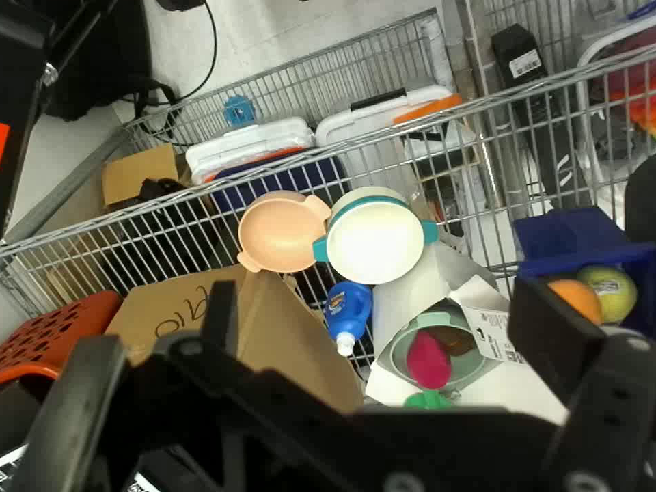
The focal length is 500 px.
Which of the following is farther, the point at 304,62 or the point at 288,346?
the point at 304,62

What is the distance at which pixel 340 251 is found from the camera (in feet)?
2.191

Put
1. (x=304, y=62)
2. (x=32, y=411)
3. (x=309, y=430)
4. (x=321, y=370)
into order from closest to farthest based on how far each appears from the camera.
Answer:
(x=309, y=430), (x=32, y=411), (x=321, y=370), (x=304, y=62)

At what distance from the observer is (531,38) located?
40.44 inches

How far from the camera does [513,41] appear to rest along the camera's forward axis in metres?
1.041

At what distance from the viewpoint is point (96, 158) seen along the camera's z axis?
1.196 meters

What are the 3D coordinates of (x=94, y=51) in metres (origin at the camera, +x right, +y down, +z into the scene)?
(-0.497, -0.415, 1.030)

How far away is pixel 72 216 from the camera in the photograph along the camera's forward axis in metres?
1.060

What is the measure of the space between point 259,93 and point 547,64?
2.215 ft

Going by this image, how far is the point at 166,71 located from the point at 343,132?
1.926 ft

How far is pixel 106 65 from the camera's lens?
1.084 metres

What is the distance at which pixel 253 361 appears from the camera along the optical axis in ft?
2.084

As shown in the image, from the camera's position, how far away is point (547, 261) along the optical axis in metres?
0.580

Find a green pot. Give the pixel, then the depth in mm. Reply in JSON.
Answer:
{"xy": [430, 318], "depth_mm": 626}

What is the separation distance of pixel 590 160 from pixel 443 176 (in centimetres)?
30.4

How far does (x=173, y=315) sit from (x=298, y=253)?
205mm

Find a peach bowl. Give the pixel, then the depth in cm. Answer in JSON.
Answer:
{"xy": [281, 234], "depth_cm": 72.3}

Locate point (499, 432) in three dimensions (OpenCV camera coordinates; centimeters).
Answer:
(3.1, 3.4, 9.4)

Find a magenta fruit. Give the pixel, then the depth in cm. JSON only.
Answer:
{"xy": [430, 359], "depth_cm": 66.6}

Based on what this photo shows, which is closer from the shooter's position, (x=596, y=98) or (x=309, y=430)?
(x=309, y=430)
